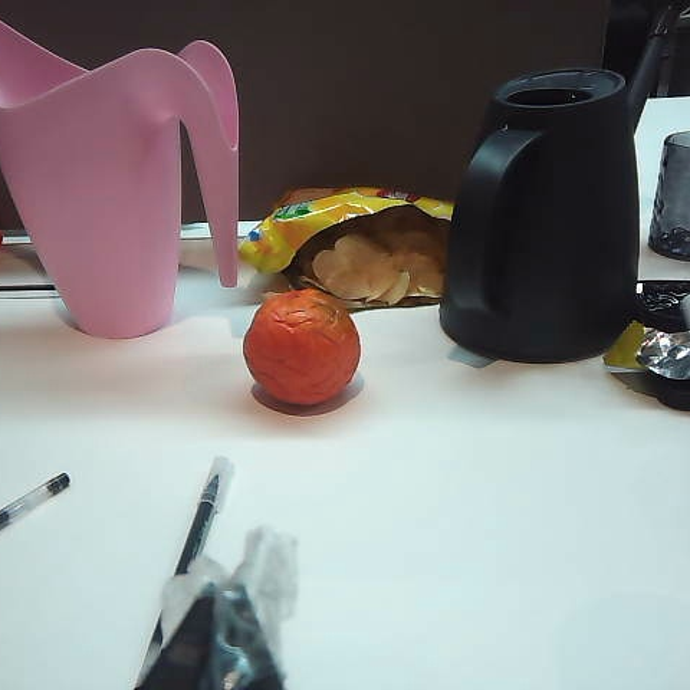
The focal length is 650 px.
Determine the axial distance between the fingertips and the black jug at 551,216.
0.332 m

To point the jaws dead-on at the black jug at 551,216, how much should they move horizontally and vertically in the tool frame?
0.168 m right, 0.065 m down

